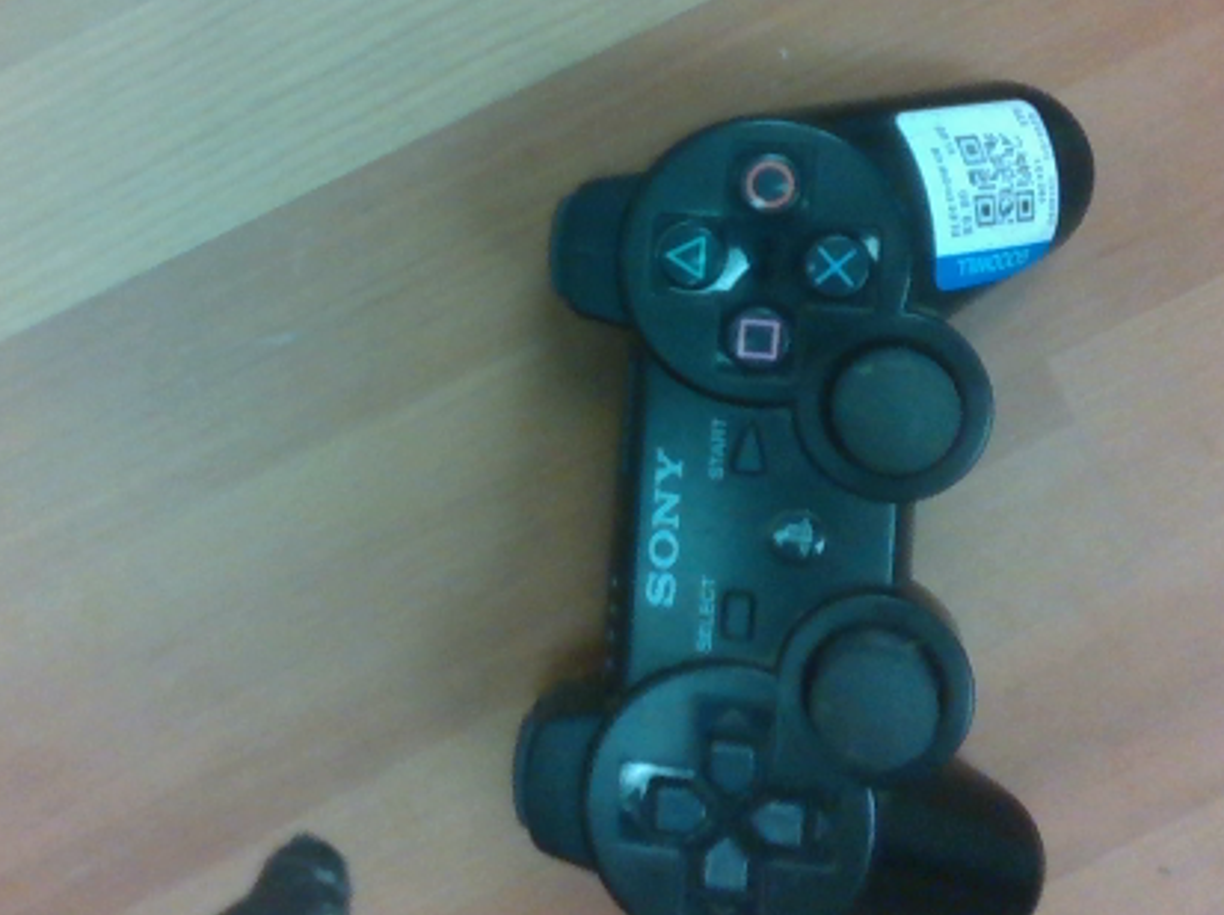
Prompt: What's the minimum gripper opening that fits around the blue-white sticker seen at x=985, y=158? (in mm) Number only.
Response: 21

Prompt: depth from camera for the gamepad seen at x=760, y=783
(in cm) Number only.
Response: 27.1

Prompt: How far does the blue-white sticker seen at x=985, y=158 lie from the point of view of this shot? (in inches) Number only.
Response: 10.9

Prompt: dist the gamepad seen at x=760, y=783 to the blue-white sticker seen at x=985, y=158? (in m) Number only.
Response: 0.101

